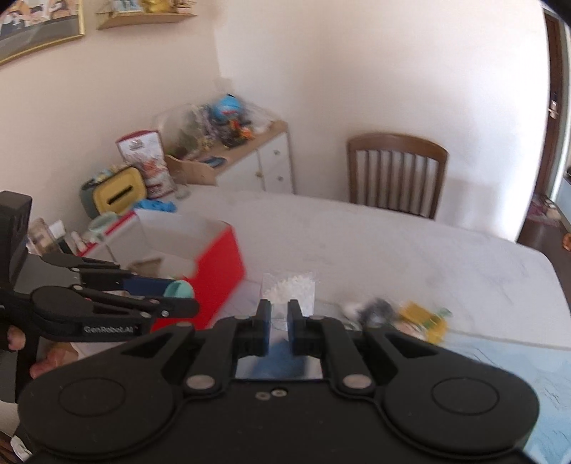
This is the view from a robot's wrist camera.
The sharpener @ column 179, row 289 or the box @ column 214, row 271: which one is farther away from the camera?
The box
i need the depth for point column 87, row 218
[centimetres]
77 centimetres
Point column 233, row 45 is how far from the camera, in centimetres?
108 centimetres
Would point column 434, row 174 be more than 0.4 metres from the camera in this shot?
Yes
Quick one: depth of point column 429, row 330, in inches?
12 inches
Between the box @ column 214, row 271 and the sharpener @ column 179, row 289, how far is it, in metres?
0.16 metres
